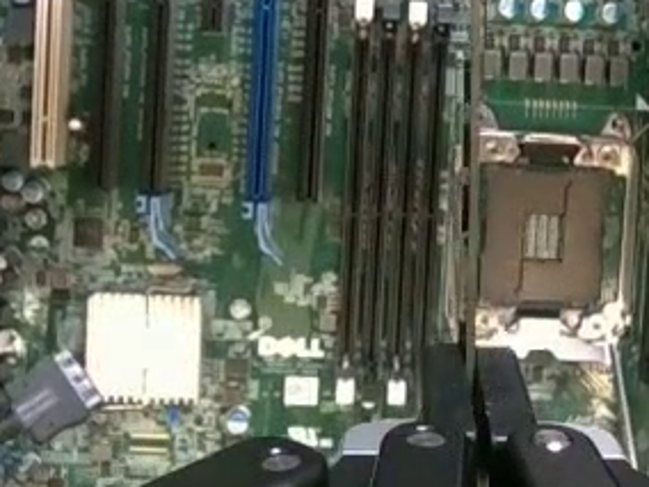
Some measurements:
Is the square chip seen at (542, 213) narrow enough to fit between gripper fingers that open to 70 mm? Write 1 for yes and 0 for no.
1
Across the image, toward the square chip, which way does the motherboard seen at (302, 124) need to go? Left or right?
right
To head to the square chip, should the motherboard seen at (302, 124) move down or up in the image?
down
